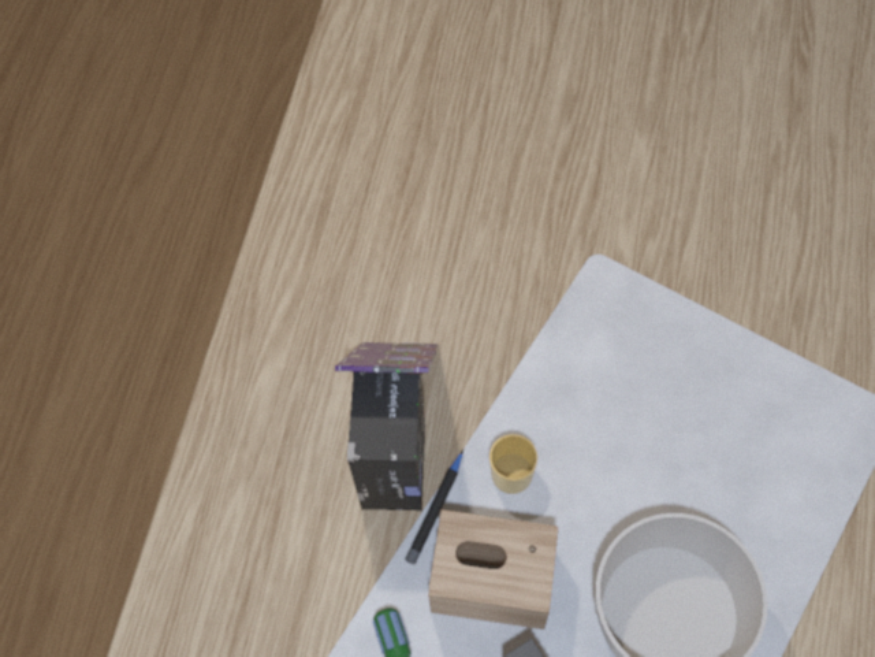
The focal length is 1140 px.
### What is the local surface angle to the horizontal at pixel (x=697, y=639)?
0 deg

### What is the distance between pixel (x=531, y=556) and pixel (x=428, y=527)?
101 mm

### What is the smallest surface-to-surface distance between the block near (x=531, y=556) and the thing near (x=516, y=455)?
38 mm

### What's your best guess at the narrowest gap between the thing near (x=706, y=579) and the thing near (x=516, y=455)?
85 mm

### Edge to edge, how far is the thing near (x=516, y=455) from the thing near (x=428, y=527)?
25 mm

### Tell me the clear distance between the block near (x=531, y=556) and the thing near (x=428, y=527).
8 mm

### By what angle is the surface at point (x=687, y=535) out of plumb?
8 deg

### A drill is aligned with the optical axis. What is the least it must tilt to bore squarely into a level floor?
26 deg

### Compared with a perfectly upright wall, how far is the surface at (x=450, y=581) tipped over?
90 deg

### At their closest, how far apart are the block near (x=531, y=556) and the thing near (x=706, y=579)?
32 mm

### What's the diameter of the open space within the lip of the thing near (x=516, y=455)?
36 mm

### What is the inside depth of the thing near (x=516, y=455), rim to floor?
37 mm

